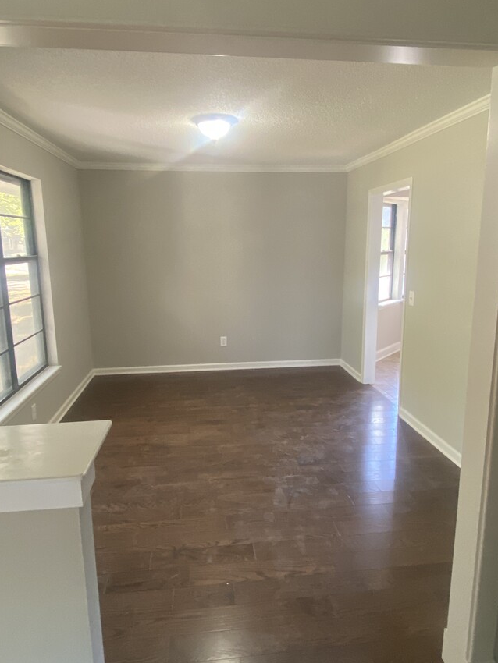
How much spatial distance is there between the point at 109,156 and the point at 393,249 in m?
3.99

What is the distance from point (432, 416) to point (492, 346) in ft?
7.50

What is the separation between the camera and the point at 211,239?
4960mm

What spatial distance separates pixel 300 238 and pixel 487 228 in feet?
12.5

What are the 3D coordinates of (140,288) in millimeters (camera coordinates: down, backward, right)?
(-511, -4976, -1307)

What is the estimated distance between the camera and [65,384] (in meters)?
4.02

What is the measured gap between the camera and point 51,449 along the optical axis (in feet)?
3.61

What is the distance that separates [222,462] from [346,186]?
11.9 feet

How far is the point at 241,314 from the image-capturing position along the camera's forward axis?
5.18m

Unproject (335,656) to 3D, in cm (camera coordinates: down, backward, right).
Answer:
(128, -165, 34)

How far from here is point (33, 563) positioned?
1.07 m

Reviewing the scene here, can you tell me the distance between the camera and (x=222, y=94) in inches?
97.0

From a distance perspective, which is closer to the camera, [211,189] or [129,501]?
[129,501]

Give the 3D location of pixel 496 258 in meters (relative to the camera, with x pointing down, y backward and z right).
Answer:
(-0.23, -1.29, 0.77)

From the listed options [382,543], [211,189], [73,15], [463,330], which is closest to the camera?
[73,15]

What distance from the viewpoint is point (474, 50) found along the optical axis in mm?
1178

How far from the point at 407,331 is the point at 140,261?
306 cm

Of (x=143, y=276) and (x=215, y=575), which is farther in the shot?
(x=143, y=276)

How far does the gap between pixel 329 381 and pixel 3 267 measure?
344 cm

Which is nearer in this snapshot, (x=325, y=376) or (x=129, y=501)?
(x=129, y=501)

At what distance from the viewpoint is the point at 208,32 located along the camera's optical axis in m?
1.08

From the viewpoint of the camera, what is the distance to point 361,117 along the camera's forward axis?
2.95 metres

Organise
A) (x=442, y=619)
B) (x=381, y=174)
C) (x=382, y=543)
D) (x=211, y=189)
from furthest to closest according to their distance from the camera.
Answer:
(x=211, y=189) > (x=381, y=174) > (x=382, y=543) > (x=442, y=619)
